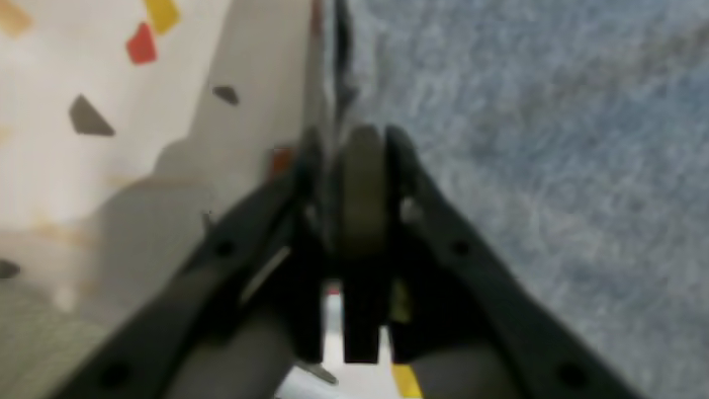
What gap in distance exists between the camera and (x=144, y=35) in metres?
0.115

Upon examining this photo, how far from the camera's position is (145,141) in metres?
0.119

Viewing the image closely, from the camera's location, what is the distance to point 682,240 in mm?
155

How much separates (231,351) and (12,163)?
0.215 ft

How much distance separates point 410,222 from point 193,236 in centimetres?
5.4

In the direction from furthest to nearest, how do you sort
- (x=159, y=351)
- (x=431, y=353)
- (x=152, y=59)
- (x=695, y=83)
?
(x=695, y=83) → (x=152, y=59) → (x=431, y=353) → (x=159, y=351)

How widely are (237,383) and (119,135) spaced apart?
6.2 centimetres

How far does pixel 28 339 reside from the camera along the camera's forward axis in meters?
0.898

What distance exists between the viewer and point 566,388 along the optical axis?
0.063 m

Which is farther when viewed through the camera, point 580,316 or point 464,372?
point 580,316

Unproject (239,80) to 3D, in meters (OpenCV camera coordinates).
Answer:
(-0.026, -0.026, 0.121)

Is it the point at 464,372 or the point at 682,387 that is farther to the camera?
the point at 682,387

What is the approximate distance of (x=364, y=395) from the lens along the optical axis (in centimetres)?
13.8

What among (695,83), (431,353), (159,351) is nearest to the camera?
(159,351)

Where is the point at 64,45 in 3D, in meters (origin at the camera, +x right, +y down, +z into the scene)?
(-0.059, -0.031, 0.111)

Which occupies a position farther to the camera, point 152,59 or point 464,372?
point 152,59

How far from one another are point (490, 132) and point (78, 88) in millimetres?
91

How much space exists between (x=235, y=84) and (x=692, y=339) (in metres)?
0.150

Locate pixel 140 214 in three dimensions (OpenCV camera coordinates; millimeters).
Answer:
(-47, 3, 119)

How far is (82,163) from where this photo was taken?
115 millimetres

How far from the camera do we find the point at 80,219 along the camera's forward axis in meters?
0.114

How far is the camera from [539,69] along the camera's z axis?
13.0 cm

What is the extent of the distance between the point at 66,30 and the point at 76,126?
0.76 inches
